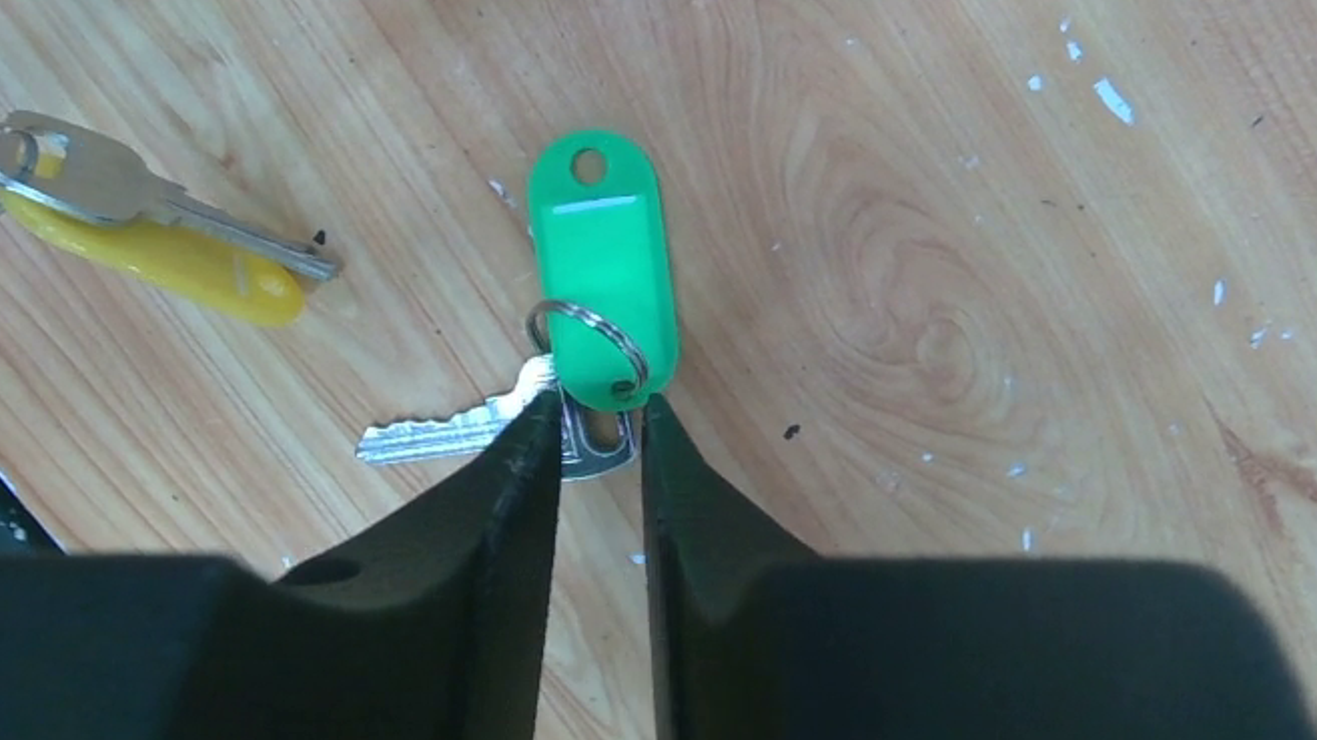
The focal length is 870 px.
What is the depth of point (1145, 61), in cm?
14.0
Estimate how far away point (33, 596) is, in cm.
3.3
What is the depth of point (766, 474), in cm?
15.9
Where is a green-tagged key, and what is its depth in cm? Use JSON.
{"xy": [596, 211], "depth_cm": 14.4}
